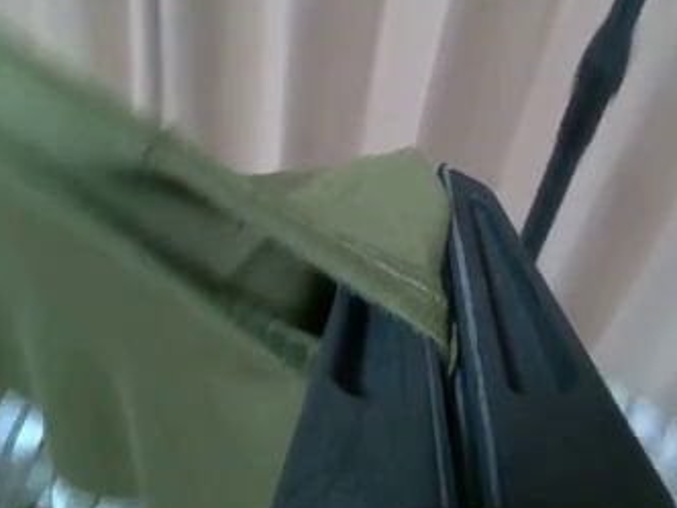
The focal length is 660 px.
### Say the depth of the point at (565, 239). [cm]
77.9 cm.

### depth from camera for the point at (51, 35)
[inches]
34.5 in.

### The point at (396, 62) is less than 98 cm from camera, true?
Yes.

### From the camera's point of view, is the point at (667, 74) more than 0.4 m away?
Yes.

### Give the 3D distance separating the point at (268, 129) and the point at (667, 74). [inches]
19.2 in.

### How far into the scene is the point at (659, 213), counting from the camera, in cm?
70.4 cm.

